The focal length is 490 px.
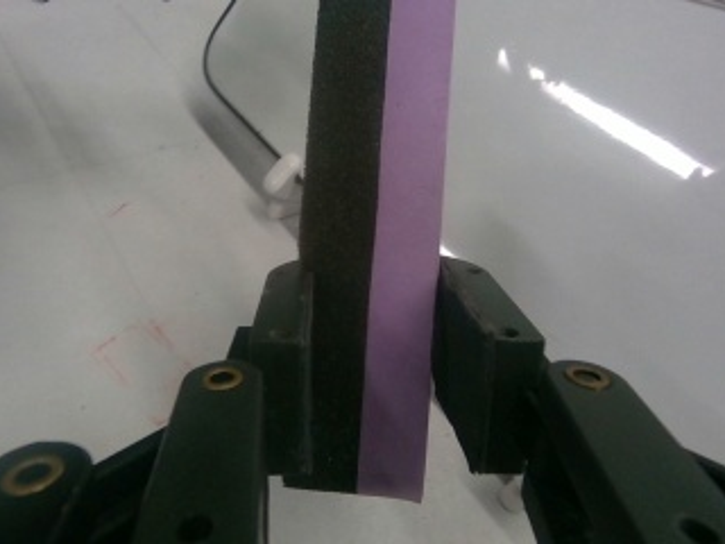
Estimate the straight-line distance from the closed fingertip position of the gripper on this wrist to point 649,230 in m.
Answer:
0.109

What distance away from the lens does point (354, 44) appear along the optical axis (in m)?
0.094

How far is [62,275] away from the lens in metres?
0.208

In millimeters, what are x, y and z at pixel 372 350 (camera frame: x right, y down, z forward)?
(2, 15, 93)

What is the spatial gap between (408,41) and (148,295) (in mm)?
164

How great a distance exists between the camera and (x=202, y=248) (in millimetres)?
235

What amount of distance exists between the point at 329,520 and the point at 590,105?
6.79 inches

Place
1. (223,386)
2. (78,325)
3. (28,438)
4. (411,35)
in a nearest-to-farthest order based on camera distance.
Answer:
(223,386), (411,35), (28,438), (78,325)

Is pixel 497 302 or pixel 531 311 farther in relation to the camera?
pixel 531 311

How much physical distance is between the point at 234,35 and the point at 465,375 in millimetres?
270

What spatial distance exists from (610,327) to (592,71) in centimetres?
9.3

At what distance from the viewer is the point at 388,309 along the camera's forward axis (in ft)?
0.309

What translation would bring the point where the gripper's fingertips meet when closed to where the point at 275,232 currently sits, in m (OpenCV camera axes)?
(-0.046, -0.027, 0.139)

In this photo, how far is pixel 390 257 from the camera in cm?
9.4

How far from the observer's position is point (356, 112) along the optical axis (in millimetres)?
94

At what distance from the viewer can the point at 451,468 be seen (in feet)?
0.610

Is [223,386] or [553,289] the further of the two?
[553,289]

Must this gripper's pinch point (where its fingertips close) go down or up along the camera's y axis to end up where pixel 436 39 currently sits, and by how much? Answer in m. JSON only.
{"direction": "up", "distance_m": 0.051}

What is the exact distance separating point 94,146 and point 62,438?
174 millimetres

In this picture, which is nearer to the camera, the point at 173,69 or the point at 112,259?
the point at 112,259

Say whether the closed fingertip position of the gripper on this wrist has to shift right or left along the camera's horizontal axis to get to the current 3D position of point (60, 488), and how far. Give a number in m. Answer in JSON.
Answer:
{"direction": "left", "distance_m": 0.035}

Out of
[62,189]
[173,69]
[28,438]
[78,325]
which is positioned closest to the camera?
[28,438]

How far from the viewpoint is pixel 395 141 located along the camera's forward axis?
94 mm

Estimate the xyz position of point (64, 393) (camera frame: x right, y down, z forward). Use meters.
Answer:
(-0.110, 0.045, 0.174)

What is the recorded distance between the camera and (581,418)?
0.064 meters

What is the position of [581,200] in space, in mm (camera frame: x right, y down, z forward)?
(77, -25, 178)

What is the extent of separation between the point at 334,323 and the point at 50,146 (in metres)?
0.253
